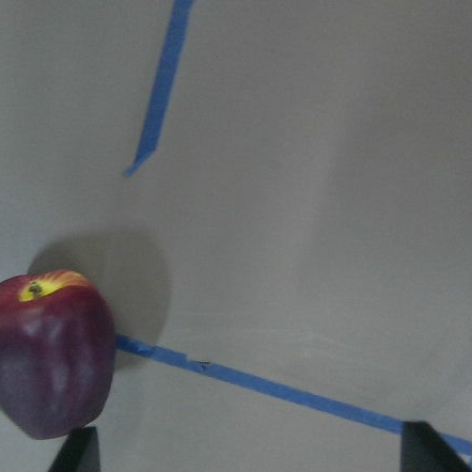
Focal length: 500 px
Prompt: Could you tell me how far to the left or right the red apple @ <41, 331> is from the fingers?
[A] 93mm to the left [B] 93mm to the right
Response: A

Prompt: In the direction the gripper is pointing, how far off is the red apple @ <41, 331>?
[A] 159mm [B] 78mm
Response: B

